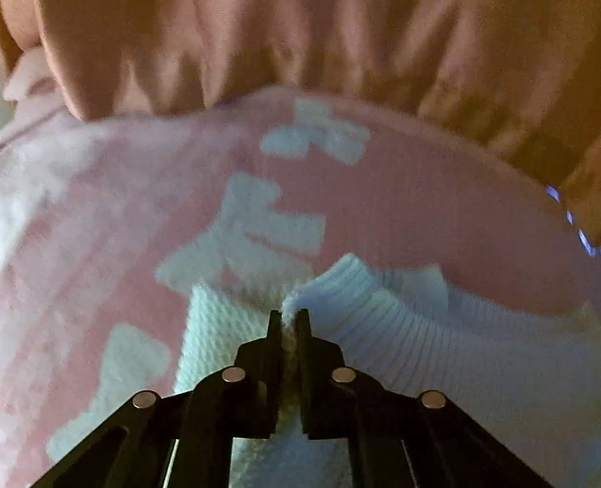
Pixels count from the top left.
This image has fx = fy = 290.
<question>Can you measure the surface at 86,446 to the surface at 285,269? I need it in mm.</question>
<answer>Around 147 millimeters, point to point.</answer>
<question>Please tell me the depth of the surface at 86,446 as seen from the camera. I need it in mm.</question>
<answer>Around 42 millimeters.</answer>
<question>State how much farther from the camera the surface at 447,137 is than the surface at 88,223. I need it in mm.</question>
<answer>91 millimeters behind.</answer>
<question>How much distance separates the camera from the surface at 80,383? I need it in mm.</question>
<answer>I'd say 118 millimeters.</answer>
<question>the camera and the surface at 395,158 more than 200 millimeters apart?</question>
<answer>Yep</answer>
